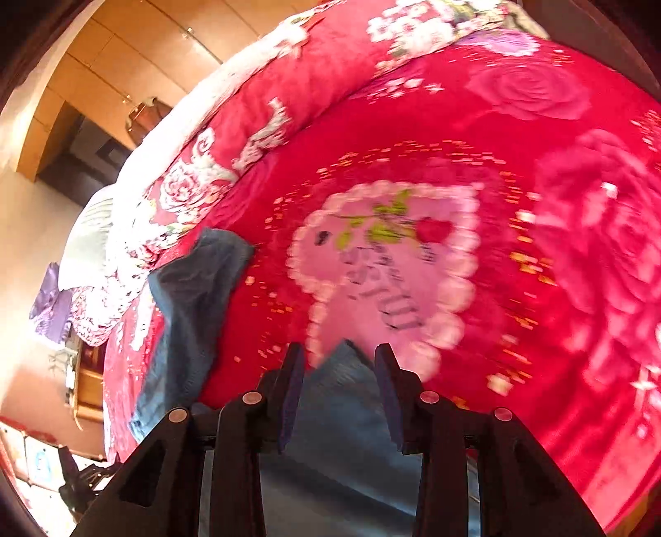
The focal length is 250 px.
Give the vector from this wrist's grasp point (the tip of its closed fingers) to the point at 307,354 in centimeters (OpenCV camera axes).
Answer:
(-2.9, 2.7, 9.8)

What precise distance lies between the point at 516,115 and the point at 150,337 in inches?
29.27

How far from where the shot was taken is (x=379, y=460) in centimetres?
15.7

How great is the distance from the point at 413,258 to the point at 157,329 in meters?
0.501

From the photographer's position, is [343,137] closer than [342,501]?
No

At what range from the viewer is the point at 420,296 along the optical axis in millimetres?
194

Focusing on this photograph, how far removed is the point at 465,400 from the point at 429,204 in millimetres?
174

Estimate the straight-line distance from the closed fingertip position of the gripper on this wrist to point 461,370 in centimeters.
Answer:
9.3

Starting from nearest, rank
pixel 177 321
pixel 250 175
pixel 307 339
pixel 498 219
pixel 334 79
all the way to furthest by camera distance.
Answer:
1. pixel 498 219
2. pixel 307 339
3. pixel 177 321
4. pixel 334 79
5. pixel 250 175

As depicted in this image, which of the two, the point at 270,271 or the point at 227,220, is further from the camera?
the point at 227,220

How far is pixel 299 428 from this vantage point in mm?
197

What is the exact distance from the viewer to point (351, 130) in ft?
1.123

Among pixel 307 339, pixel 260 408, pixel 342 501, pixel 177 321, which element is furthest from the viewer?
pixel 177 321

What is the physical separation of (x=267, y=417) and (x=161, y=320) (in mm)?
491

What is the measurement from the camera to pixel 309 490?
16.6cm

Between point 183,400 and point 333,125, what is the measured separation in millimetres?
480

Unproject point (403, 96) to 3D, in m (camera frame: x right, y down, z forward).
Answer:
(0.107, -0.309, 0.322)

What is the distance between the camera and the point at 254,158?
1.411 feet

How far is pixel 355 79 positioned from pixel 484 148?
286mm

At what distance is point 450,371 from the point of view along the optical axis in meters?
0.160

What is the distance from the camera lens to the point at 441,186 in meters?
0.224

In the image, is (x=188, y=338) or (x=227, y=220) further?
(x=227, y=220)

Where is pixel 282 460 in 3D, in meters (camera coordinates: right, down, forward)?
(-0.050, 0.161, 0.189)

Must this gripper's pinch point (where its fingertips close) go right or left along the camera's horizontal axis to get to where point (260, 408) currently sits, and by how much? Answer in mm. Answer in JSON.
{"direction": "left", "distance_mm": 26}

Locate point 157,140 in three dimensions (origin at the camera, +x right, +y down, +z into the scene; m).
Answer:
(-0.374, -0.301, 0.366)

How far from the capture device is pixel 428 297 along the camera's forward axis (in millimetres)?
191

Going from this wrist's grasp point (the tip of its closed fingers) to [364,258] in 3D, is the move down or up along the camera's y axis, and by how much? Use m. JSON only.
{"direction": "up", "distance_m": 0.061}
